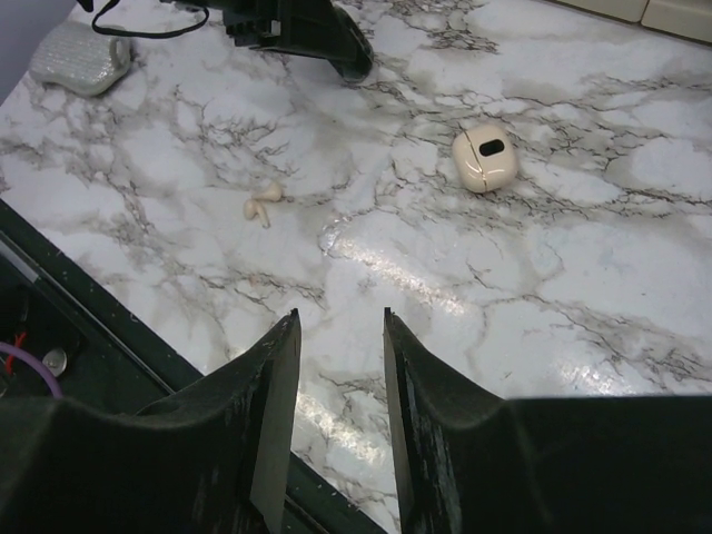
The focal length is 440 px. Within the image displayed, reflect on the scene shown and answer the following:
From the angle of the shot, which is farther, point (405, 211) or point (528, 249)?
point (405, 211)

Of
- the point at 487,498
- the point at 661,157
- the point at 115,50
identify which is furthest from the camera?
the point at 115,50

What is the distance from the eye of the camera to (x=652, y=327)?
11.51 inches

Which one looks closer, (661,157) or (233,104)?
(661,157)

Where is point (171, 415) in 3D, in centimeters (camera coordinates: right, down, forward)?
(-3.0, 2.4, 7.0)

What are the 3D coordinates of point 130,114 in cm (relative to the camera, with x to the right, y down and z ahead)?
(-25.9, -17.6, 49.1)

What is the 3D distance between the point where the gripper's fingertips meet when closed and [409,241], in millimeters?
218

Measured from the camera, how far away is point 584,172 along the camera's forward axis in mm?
332

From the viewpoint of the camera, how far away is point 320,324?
36.0 centimetres

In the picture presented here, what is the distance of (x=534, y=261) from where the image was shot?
1.068 feet

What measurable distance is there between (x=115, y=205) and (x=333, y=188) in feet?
0.808

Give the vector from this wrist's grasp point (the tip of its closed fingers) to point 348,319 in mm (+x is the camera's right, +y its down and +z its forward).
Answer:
(-2, 21, 205)

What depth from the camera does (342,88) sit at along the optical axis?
41.8 cm

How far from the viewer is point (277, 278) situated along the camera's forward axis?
38.2 centimetres

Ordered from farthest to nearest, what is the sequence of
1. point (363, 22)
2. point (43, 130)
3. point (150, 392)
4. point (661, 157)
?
point (43, 130) > point (363, 22) > point (150, 392) > point (661, 157)

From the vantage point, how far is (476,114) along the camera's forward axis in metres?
0.371

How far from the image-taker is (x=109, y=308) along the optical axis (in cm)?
42.7

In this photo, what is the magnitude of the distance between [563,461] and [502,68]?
1.338 feet

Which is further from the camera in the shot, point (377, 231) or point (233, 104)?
point (233, 104)

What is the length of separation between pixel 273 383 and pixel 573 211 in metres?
0.297

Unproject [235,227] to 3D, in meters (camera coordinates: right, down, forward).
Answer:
(-0.116, -0.039, 0.410)

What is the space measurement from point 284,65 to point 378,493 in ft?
1.328

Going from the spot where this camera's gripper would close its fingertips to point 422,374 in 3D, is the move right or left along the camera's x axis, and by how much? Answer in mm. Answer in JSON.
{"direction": "right", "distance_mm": 20}

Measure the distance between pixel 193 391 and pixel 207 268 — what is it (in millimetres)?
339

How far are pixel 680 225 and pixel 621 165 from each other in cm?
6.0

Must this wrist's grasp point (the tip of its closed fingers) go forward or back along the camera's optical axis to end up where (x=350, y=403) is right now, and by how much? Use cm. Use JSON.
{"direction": "forward", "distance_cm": 18.7}

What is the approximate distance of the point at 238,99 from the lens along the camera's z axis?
451mm
